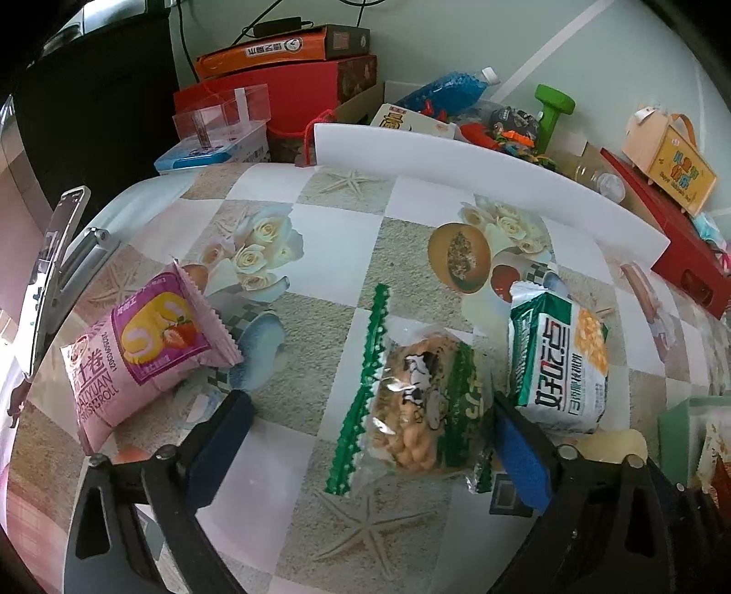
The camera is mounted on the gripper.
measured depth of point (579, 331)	10.5 centimeters
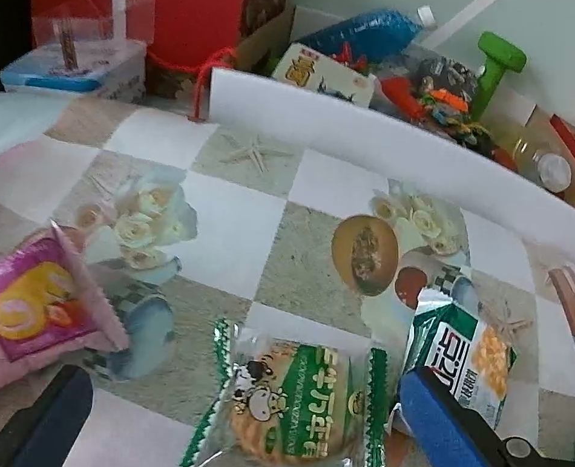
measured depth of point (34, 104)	25.7 centimeters
